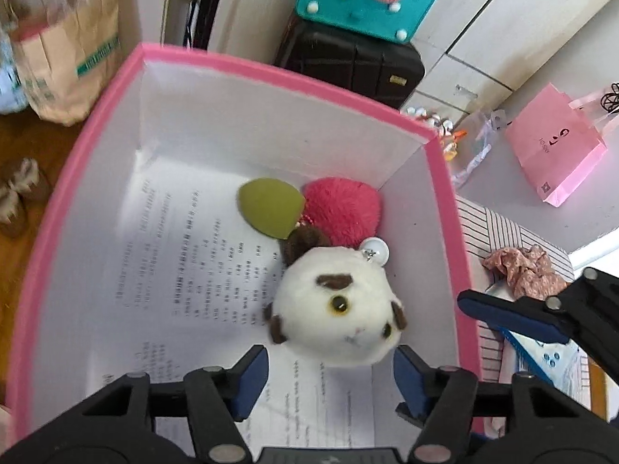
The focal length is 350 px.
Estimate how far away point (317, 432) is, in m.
0.219
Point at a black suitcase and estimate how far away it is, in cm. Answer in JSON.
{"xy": [381, 70], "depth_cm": 73.9}
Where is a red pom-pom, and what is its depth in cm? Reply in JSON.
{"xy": [339, 206], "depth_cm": 25.5}
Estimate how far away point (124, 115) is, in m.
0.159
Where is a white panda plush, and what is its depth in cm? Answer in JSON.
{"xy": [337, 311], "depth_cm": 18.3}
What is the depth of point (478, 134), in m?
1.114
